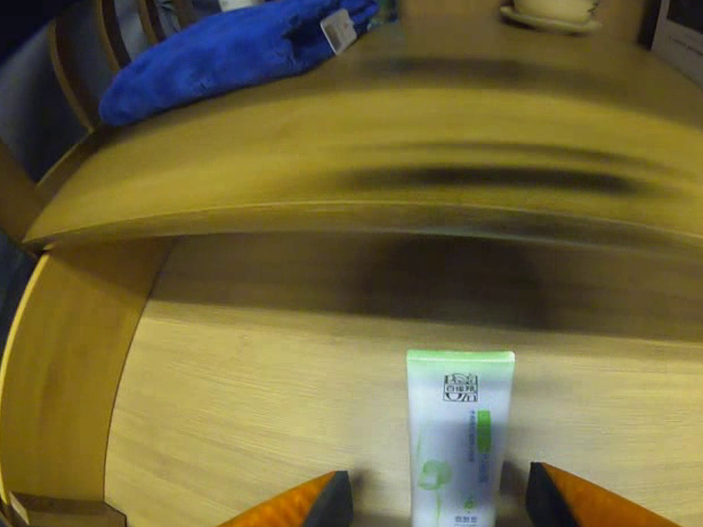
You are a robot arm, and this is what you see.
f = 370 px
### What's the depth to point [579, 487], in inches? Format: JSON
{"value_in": 3.6}

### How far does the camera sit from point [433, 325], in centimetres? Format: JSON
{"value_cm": 20.0}

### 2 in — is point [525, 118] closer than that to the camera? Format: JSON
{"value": false}

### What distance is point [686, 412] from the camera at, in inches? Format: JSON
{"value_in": 5.1}

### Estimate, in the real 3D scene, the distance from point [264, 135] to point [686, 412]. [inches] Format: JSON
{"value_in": 10.6}

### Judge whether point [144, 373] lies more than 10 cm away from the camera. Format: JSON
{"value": true}

